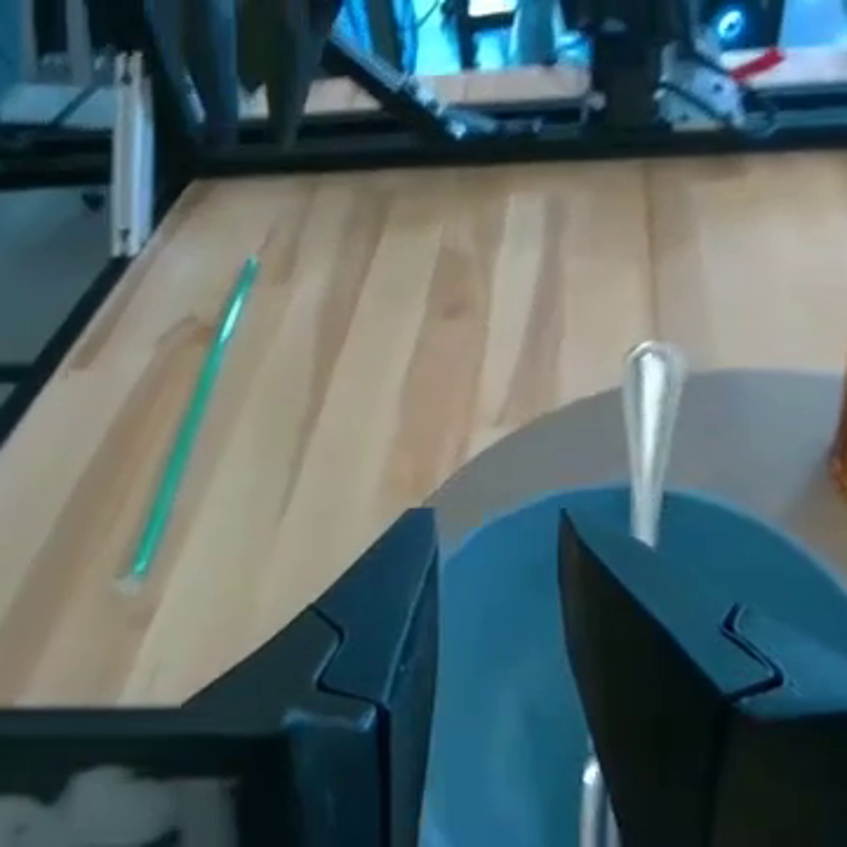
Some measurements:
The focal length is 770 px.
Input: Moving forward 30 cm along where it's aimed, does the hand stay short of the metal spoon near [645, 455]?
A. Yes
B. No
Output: B. No
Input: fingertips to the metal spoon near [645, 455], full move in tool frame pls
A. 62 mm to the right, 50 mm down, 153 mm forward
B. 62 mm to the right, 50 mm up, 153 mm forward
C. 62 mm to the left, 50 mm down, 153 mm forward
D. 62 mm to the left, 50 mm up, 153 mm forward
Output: A. 62 mm to the right, 50 mm down, 153 mm forward
